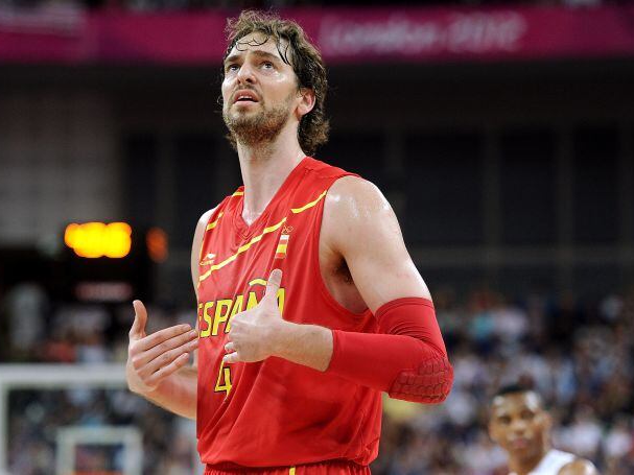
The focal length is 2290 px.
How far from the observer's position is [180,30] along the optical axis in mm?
37195

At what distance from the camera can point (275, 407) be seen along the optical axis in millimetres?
6433

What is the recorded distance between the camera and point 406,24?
120 ft

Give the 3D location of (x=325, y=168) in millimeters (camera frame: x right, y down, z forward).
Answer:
(25, -210, 6977)

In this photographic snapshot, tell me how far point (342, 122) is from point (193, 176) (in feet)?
9.72

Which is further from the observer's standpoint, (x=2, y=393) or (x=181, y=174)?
(x=181, y=174)

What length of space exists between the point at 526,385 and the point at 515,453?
42.7 inches

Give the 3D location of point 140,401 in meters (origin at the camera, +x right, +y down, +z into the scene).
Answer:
(-2.12, 1.97, 27.54)

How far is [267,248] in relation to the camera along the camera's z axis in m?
6.74

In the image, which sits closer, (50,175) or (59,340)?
(59,340)

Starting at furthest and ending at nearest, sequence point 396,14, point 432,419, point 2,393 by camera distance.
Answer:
point 396,14 > point 432,419 > point 2,393

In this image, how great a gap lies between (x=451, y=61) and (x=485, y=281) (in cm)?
535

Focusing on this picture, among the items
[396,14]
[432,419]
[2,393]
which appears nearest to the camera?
[2,393]

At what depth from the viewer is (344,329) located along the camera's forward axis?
6.54m

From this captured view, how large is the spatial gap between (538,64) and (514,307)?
14.1 ft

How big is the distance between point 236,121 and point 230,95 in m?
0.13

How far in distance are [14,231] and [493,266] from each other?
8643mm

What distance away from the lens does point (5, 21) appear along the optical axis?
3675cm

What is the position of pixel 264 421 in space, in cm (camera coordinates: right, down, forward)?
(-15, 52, 646)

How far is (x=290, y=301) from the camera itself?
256 inches

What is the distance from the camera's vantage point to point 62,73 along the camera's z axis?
38.8 meters

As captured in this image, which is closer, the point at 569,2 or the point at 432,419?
the point at 432,419

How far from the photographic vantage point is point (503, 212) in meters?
41.7
